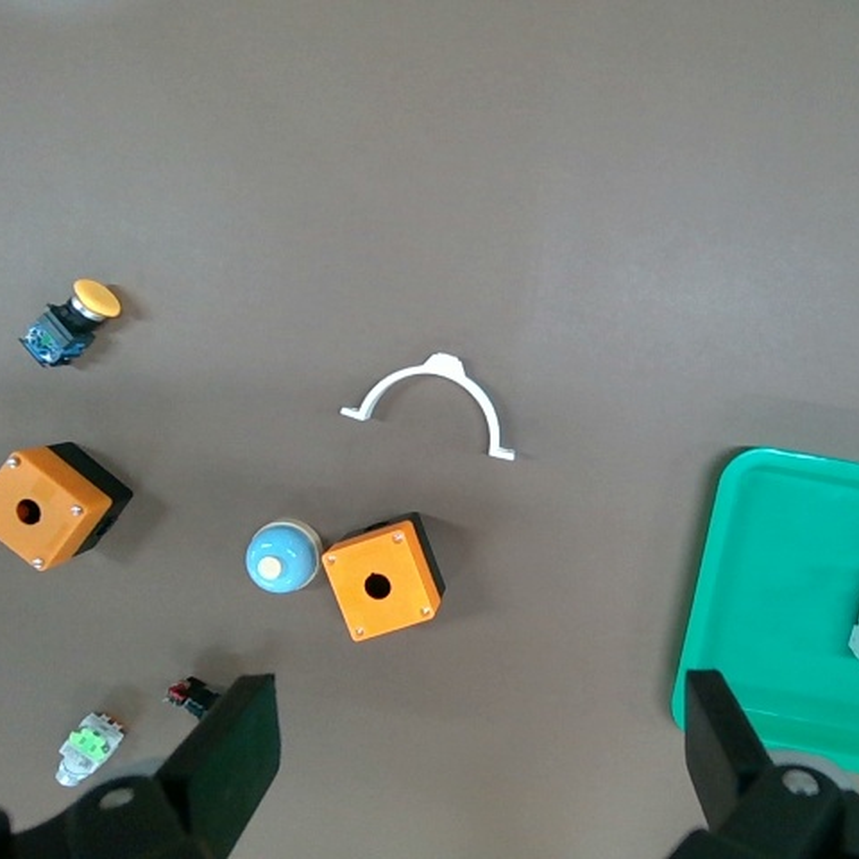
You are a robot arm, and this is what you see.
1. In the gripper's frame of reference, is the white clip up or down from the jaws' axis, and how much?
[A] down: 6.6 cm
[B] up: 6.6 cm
[B] up: 6.6 cm
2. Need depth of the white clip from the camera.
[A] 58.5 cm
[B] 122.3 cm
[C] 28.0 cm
[A] 58.5 cm
